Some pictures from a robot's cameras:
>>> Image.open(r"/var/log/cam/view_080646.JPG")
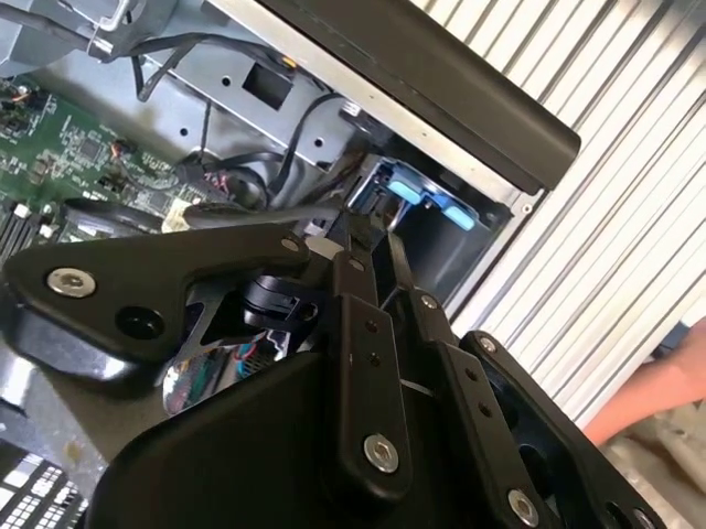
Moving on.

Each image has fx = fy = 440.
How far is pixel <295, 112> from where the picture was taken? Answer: That's 25.1 centimeters.
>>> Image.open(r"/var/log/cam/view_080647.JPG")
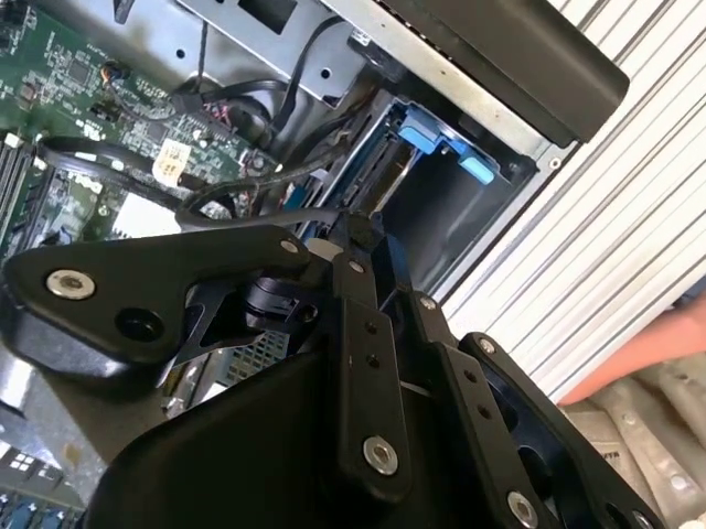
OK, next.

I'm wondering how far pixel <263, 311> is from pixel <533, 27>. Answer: I get 14.4 centimeters.
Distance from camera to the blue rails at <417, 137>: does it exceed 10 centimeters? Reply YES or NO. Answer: YES
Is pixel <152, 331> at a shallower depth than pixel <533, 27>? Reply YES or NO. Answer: YES
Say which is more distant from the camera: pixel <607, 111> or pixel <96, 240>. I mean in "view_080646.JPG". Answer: Looks like pixel <607, 111>.
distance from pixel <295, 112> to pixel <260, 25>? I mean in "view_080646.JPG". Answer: That's roughly 7.6 centimeters.
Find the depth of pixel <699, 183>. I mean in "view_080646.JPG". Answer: Estimated at 38.5 centimeters.
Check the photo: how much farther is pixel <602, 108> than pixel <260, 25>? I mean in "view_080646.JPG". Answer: Something like 18.7 centimeters.
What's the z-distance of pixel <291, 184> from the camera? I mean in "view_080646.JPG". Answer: 34.9 centimeters, roughly.
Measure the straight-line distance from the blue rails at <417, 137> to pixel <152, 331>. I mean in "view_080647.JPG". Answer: Estimated: 14.2 centimeters.
